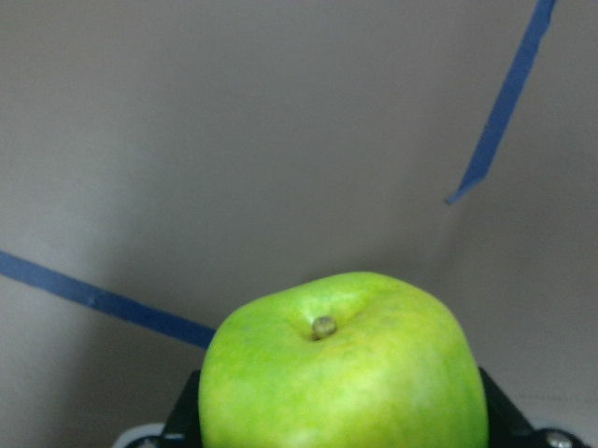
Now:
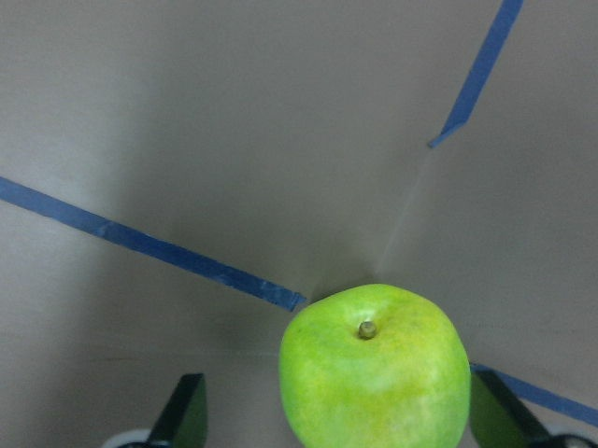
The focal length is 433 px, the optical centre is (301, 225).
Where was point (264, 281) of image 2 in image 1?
hidden
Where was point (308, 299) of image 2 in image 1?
hidden
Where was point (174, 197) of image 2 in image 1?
[171, 264]
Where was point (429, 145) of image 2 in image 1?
[447, 201]
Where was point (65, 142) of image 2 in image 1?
[59, 208]
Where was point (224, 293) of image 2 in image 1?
hidden
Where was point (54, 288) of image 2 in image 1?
[38, 367]
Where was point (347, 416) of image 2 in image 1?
out of view
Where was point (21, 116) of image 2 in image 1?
[16, 182]
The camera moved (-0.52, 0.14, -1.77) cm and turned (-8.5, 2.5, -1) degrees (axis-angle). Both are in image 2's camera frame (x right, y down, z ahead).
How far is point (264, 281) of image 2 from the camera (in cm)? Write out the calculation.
In image 1: hidden, so can't triangulate
Estimated depth ≈ 21.9 cm
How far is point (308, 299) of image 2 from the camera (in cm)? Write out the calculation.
In image 1: hidden, so can't triangulate
Estimated depth ≈ 22.3 cm
